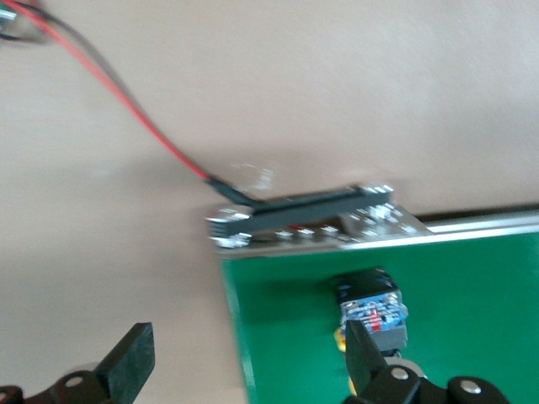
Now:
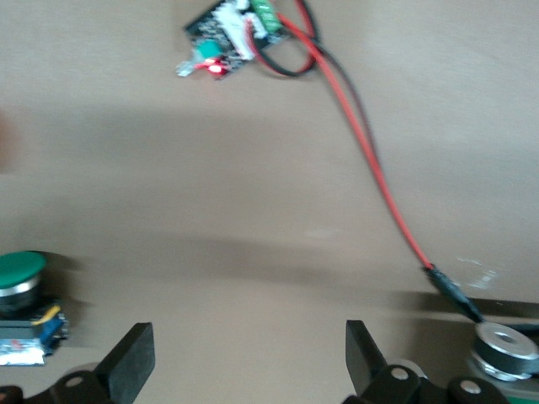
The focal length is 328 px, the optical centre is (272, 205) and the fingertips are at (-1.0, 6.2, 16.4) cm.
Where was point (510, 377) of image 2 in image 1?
[233, 242]
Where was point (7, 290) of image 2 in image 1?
out of view
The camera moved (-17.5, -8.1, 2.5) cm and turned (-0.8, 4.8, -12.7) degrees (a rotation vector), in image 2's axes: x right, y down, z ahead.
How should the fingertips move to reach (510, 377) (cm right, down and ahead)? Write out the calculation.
In image 1: (233, 242)
Lens distortion: small
Corrected for the turn = (233, 242) rotated by (0.8, -4.8, 12.7) degrees = (198, 225)
Disparity in x = 198 - 510 = -312 px
Pixels from centre = 198 - 272 = -74 px
Depth = (focal length · move right - pixels from centre · move ahead) / disparity = (328 · (-17.5) - (-74) · 2.5) / (-312) = (-5740 - (-185)) / (-312) = -5555 / (-312) = 17.8 cm
Right of the camera ≈ 13.1 cm
Down from the camera ≈ 9.4 cm
Offset = (right, down, depth) - fingertips = (13.1, 9.4, 17.8) - (-1.0, 6.2, 16.4) = (14.1, 3.2, 1.4) cm
If I closed now, would that point be between the fingertips? no
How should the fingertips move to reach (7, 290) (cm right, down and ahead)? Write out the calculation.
In image 1: out of view, so can't triangulate
Estimated depth ≈ 21.5 cm
Right of the camera ≈ -17.6 cm
Down from the camera ≈ 5.7 cm
Offset = (right, down, depth) - fingertips = (-17.6, 5.7, 21.5) - (-1.0, 6.2, 16.4) = (-16.6, -0.5, 5.1) cm
If I closed now, would that point be between the fingertips? no
